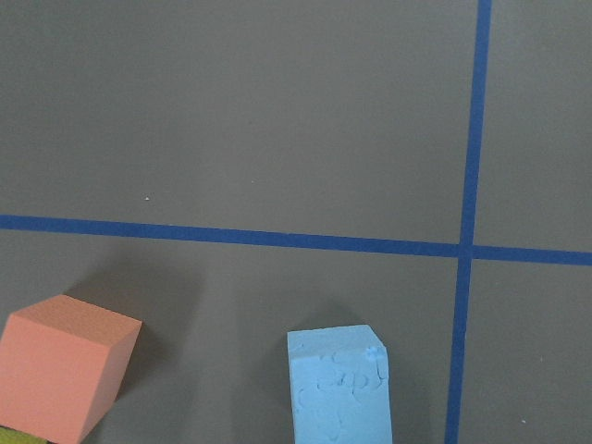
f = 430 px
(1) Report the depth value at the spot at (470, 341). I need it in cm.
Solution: approximately 31.5cm
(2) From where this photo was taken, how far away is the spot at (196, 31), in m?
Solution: approximately 0.299m
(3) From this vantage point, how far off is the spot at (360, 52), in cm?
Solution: approximately 30.5cm
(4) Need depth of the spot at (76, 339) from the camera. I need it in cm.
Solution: approximately 24.2cm
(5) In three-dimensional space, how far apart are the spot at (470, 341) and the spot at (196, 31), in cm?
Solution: approximately 29.6cm
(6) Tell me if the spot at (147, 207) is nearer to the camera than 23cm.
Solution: no
